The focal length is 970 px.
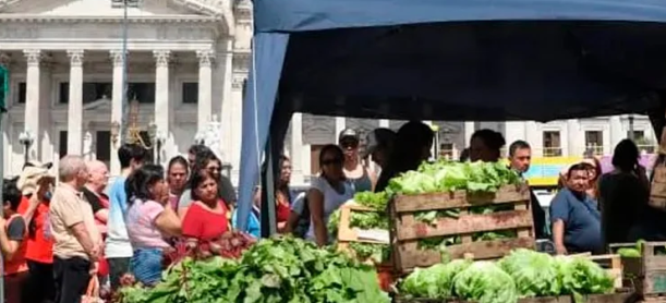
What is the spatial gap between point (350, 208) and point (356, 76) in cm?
246

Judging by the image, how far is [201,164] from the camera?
7.90m

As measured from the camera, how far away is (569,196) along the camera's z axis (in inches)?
311

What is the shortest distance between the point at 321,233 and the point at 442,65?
6.59 feet

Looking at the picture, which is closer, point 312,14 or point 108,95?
point 312,14

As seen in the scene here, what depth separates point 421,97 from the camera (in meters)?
9.05

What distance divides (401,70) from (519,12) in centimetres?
263

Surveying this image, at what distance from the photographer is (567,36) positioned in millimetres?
7857

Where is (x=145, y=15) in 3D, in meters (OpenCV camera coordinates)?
(-13.65, -10.00, 73.73)

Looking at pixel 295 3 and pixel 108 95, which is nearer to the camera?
pixel 295 3

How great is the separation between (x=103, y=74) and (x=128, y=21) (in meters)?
8.11

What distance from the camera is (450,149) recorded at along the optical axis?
223 ft

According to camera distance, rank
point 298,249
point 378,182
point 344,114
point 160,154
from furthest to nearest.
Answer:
point 160,154
point 344,114
point 378,182
point 298,249

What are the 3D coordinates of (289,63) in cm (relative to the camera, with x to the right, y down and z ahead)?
(-30, -63, 703)

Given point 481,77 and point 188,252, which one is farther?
point 481,77

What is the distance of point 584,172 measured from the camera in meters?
8.14

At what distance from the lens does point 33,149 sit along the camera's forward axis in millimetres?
73057

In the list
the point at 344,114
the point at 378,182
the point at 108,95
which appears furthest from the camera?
the point at 108,95

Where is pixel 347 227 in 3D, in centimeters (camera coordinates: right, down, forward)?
(9, 46, 589)

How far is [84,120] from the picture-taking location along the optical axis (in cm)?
7848

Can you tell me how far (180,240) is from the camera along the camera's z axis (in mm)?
6045

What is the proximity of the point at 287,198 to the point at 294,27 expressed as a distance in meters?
4.50

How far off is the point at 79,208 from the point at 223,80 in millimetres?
69323
